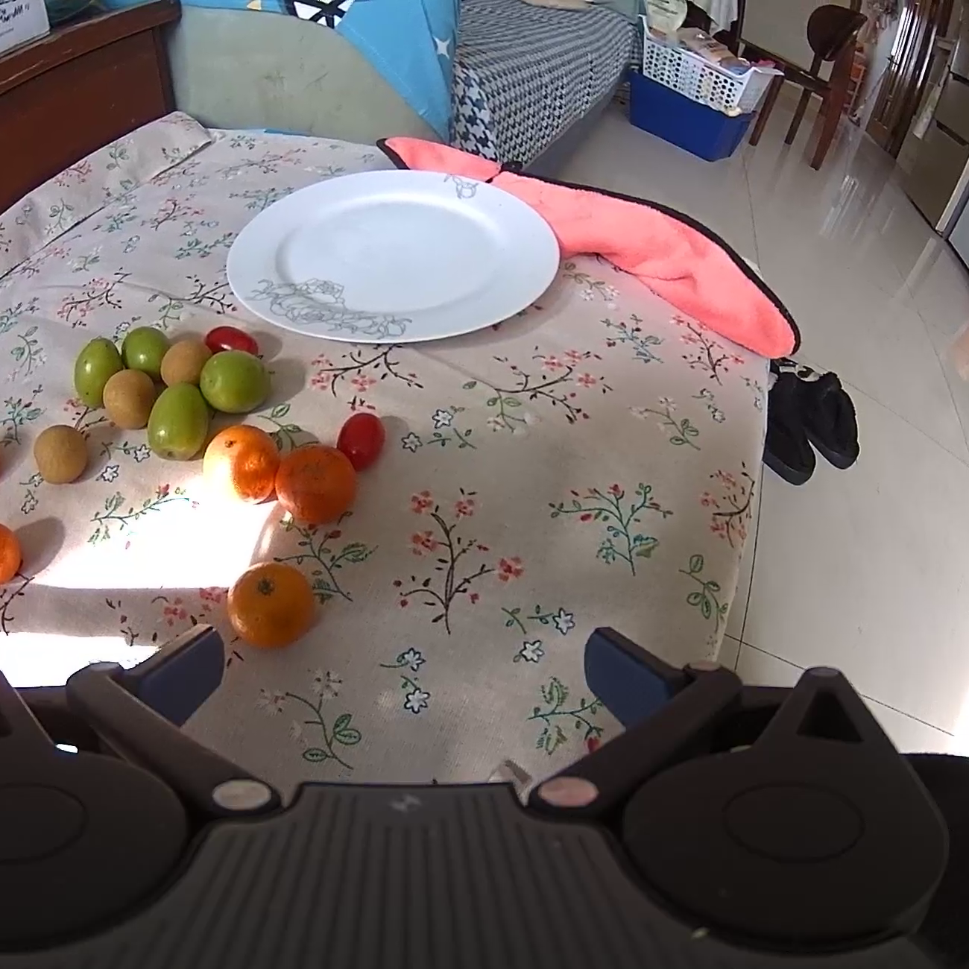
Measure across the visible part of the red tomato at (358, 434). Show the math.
Real size ≈ 2.0 cm
Edge pixels: (345, 422), (378, 454)
Size in the image = √((378 - 345)² + (454 - 422)²) = 46 px
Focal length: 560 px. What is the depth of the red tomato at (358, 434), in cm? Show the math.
Depth = focal length · real size / size in the image = 560 · 2.0 / 46 = 24.3 cm
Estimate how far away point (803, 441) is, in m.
0.632
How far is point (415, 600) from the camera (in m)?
0.212
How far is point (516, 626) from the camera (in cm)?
20.7
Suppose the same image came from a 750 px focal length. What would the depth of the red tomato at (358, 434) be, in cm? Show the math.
Depth = focal length · real size / size in the image = 750 · 2.0 / 46 = 32.6 cm
